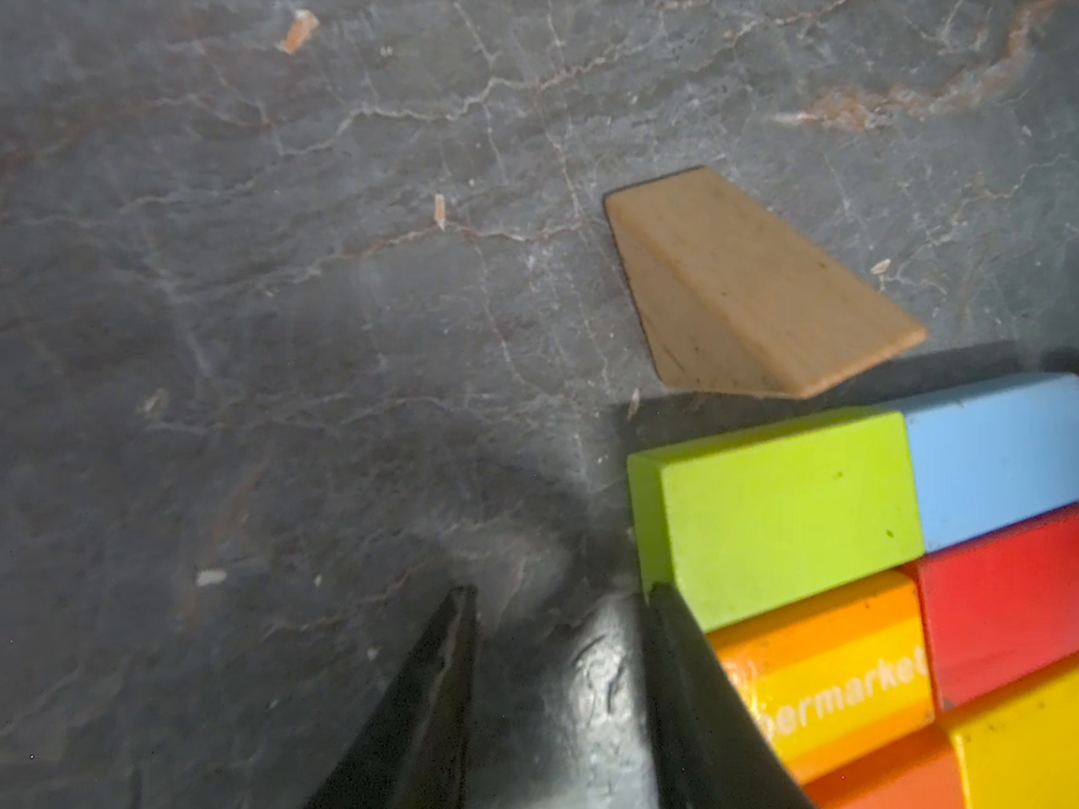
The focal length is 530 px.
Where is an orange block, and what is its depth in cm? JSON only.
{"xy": [907, 775], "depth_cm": 10.7}
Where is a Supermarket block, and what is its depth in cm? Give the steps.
Position in the image: (828, 670)
Endpoints: (807, 600), (864, 754)
Apparent span = sqrt((864 - 807)**2 + (754 - 600)**2) = 164 px
Actual span ~ 3.1 cm
Depth = focal length * actual span / apparent span = 530 * 3.1 / 164 = 10.0 cm
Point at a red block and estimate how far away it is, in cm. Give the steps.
Position in the image: (1017, 604)
Endpoints: (990, 534), (1037, 669)
Apparent span = sqrt((1037 - 990)**2 + (669 - 534)**2) = 143 px
Actual span ~ 3.3 cm
Depth = focal length * actual span / apparent span = 530 * 3.3 / 143 = 12.2 cm
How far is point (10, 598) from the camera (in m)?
0.078
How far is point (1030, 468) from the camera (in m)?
0.127
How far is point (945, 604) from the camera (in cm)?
11.5
